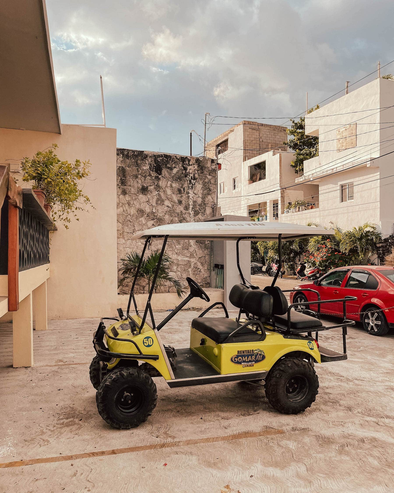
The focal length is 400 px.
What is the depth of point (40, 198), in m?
6.562
